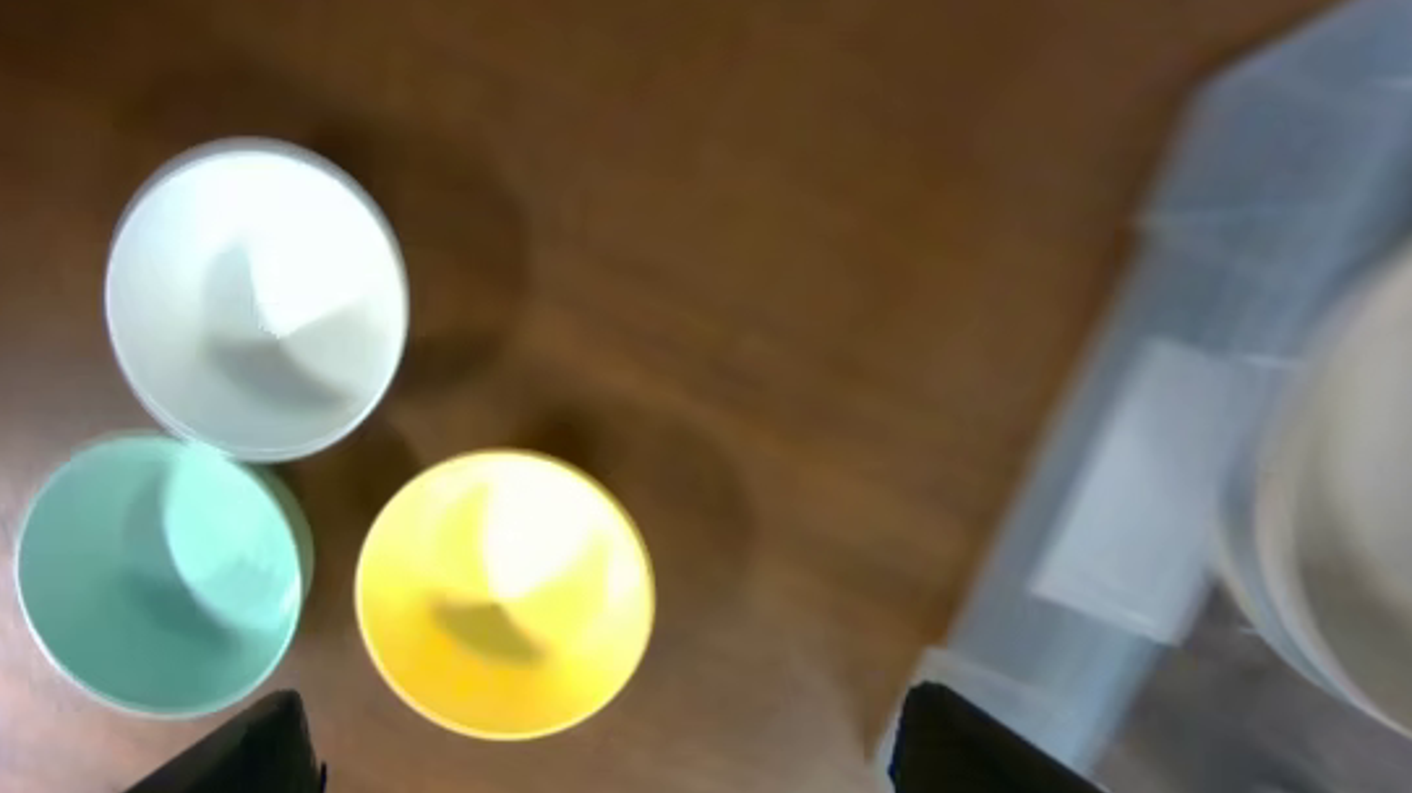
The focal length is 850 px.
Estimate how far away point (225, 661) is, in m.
0.39
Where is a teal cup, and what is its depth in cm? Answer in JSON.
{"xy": [163, 549], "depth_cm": 39.3}
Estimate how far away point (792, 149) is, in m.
0.36
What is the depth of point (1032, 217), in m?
0.36
